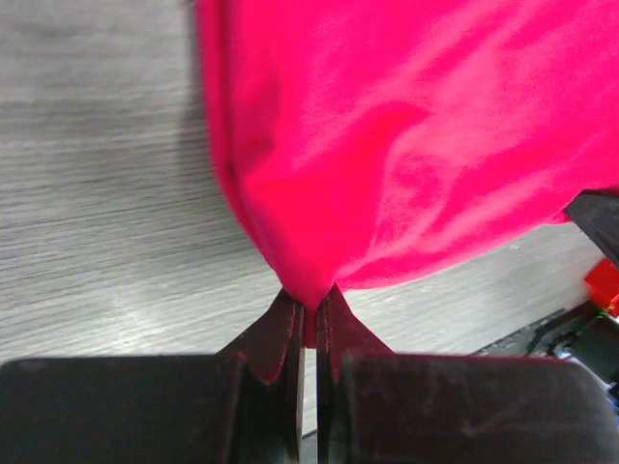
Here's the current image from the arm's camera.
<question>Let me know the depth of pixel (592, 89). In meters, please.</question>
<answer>0.190 meters</answer>
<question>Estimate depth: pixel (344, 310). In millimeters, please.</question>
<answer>106 millimeters</answer>
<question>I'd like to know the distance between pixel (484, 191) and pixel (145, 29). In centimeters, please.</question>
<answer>14.9 centimeters</answer>
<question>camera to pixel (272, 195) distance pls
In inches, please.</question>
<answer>5.1 inches</answer>
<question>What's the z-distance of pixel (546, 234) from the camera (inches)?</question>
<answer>11.6 inches</answer>
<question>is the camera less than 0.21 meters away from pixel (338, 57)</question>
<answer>yes</answer>
